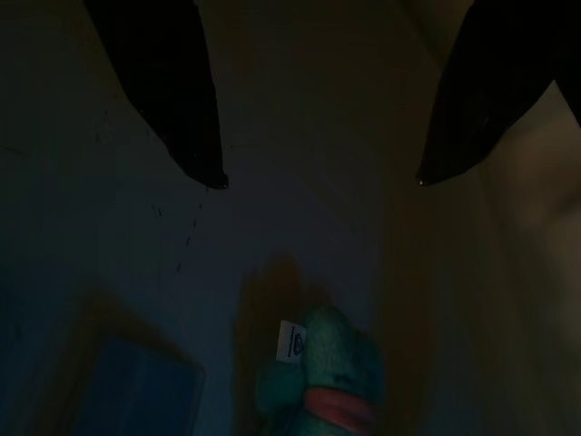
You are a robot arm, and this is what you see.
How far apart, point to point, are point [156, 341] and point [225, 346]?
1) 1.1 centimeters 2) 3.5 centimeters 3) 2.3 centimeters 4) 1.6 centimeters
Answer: 2) 3.5 centimeters
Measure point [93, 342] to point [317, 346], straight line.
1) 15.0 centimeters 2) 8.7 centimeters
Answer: 2) 8.7 centimeters
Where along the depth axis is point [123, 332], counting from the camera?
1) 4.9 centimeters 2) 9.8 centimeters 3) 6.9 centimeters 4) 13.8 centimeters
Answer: 4) 13.8 centimeters
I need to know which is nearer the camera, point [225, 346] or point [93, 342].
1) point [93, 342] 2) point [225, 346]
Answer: 1) point [93, 342]
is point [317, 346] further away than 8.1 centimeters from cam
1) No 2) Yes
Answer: 2) Yes
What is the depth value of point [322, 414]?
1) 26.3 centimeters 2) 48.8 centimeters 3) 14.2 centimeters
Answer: 3) 14.2 centimeters
